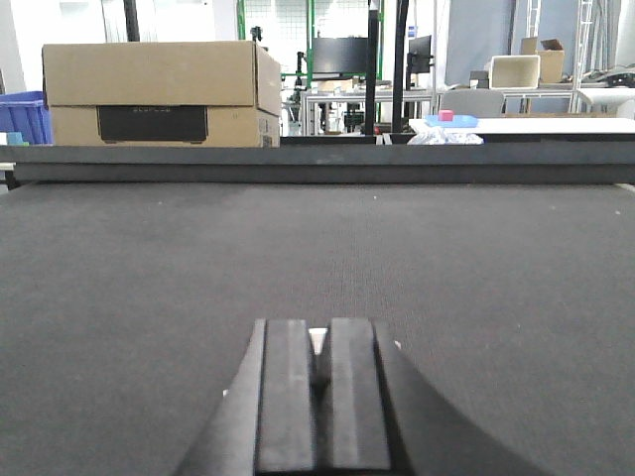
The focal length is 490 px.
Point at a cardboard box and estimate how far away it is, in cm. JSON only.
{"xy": [196, 94], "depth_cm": 101.6}
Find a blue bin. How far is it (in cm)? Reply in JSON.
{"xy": [23, 113], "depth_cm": 162.6}
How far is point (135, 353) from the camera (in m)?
0.43
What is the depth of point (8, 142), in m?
1.57
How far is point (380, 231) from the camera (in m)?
0.73
